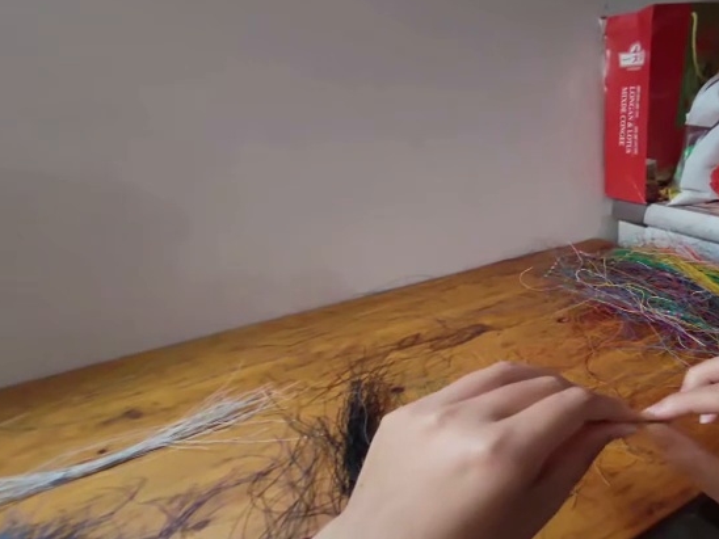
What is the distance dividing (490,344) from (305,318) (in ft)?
1.226

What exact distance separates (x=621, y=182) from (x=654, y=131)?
0.156 metres

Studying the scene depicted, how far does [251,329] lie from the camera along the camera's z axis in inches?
34.47

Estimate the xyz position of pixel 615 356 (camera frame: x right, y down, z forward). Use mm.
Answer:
(315, 144, 465)

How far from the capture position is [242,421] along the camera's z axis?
58.1 cm

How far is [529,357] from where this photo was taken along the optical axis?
52.8 cm

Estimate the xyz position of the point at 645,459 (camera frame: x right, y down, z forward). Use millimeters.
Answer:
(251, 238, 302)

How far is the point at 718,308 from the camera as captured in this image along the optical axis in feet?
1.351

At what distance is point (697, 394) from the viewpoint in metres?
0.129

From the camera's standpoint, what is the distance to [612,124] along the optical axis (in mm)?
790

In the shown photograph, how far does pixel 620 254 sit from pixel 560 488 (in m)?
0.627

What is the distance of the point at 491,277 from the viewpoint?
0.813 metres

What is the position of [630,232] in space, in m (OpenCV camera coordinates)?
(0.594, -0.139, 0.856)

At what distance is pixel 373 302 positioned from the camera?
0.846m

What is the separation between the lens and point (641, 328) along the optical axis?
0.500 m

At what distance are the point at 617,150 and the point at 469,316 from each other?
570 millimetres
